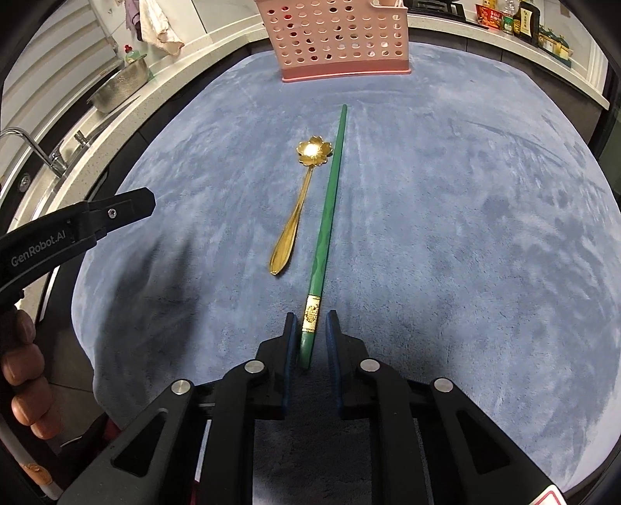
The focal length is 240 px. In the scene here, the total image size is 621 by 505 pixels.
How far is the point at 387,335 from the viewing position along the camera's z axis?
0.117 m

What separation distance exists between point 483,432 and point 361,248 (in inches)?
4.56

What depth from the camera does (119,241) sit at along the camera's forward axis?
8.24 inches

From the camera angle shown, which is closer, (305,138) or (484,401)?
(484,401)

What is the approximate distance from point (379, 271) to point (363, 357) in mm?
59

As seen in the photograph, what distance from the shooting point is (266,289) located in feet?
0.470

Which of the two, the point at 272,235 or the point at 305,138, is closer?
the point at 272,235

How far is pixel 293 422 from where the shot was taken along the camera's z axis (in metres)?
0.106

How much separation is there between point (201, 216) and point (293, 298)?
0.113 meters

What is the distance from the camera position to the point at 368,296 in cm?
12.8

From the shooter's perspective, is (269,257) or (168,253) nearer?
(269,257)

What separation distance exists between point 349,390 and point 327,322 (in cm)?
4.7

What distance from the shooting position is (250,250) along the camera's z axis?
15.8 centimetres

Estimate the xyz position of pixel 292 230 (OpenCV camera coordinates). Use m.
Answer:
(-0.013, -0.020, 0.156)

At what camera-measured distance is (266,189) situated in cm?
18.0

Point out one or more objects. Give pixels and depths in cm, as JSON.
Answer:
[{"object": "blue mat", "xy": [466, 233], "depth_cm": 13.0}, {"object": "gold spoon", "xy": [299, 202], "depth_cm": 16.7}, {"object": "green chopstick", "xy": [325, 233], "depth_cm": 14.8}]

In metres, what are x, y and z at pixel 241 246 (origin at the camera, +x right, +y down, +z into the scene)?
(-0.049, -0.011, 0.162)

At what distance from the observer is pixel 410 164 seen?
0.163 m
